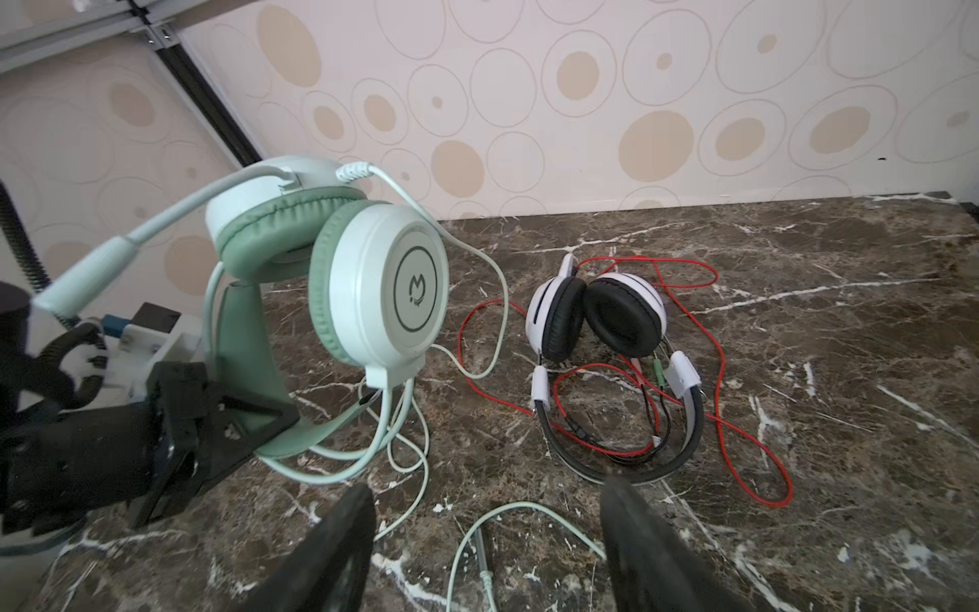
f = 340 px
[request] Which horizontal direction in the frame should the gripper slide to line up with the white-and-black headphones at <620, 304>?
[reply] Right.
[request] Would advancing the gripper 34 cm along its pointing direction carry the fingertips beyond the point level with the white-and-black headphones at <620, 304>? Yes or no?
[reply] Yes.
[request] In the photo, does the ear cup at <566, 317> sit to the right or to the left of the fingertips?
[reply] Right.
